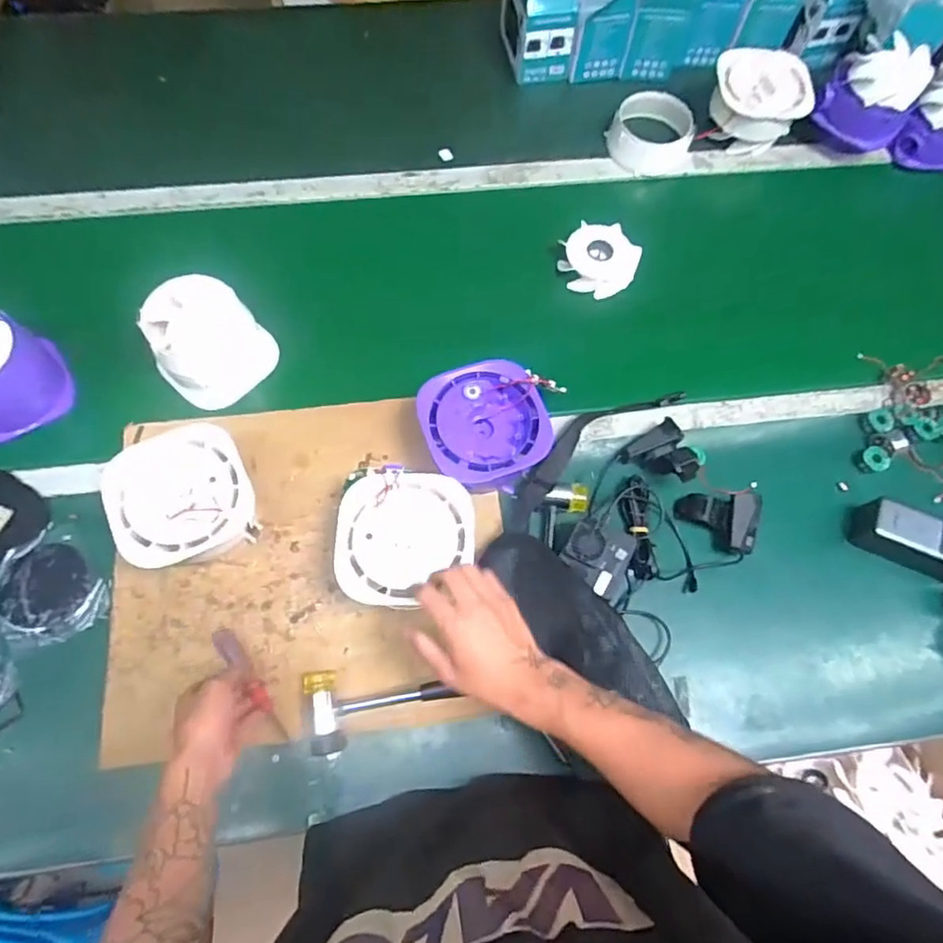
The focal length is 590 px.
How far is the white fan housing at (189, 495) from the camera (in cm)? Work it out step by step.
Endpoints: (107, 523), (247, 474)
Actual size ≈ 16.5 cm
Size in pixels = √((247 − 107)² + (523 − 474)²) = 148 px
Depth = focal length × actual size / size in pixels = 590 × 16.5 / 148 = 65.8 cm
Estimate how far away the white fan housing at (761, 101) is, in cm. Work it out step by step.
Endpoints: (709, 101), (814, 101)
Actual size ≈ 16.6 cm
Size in pixels = 814 − 709 = 105 px
Depth = focal length × actual size / size in pixels = 590 × 16.6 / 105 = 93.3 cm
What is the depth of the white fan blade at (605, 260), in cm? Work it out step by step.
Endpoints: (557, 260), (640, 260)
Actual size ≈ 12.1 cm
Size in pixels = 640 − 557 = 83 px
Depth = focal length × actual size / size in pixels = 590 × 12.1 / 83 = 86.0 cm
